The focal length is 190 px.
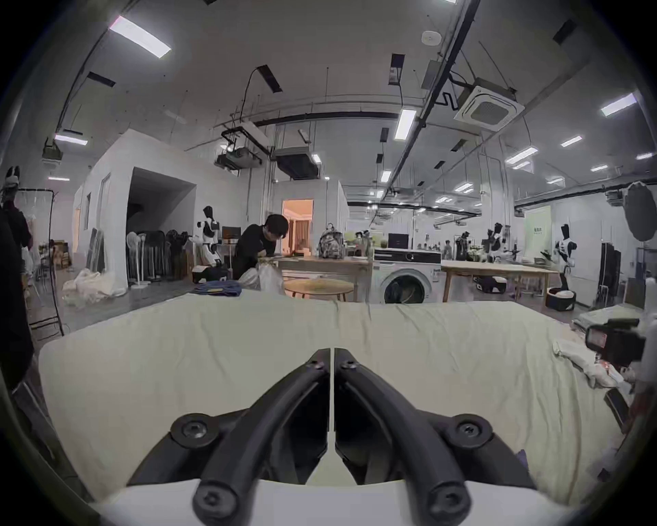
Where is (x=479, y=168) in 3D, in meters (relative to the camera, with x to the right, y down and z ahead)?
(5.804, -3.654, 5.481)

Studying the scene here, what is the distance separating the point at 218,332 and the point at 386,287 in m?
1.322

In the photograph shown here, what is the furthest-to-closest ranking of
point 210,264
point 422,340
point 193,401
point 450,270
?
point 210,264 → point 450,270 → point 422,340 → point 193,401

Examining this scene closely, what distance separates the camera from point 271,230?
5.492 feet

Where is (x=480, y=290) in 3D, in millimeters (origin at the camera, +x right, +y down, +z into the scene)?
(3572, 643, 3671)

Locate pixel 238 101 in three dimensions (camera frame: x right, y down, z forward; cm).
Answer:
(-274.6, -494.7, 415.6)

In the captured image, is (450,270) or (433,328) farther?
(450,270)

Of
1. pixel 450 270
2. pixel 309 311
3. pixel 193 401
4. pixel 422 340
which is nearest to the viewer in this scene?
pixel 193 401

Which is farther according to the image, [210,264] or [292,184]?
[292,184]

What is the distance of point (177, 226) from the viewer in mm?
4238

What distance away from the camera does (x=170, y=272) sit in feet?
12.369

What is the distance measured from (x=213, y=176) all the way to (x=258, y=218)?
2.075 m

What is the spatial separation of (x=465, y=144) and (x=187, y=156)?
31.523 feet

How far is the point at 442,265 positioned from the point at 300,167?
543.8cm

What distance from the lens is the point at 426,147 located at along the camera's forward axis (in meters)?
6.597

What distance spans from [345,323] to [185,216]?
211.71 inches

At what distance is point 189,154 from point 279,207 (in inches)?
146.85

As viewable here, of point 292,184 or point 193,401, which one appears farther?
point 292,184

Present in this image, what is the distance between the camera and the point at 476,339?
1.757ft

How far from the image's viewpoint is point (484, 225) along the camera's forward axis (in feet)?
17.735

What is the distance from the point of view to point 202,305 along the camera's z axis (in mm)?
751

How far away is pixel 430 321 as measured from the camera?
727 millimetres

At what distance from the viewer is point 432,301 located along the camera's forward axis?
59.98 inches
